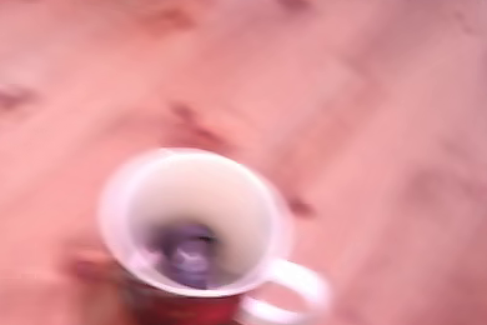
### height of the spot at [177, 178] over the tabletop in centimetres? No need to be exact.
7

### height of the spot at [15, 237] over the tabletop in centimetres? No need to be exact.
0

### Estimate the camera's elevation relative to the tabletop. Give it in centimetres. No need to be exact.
29

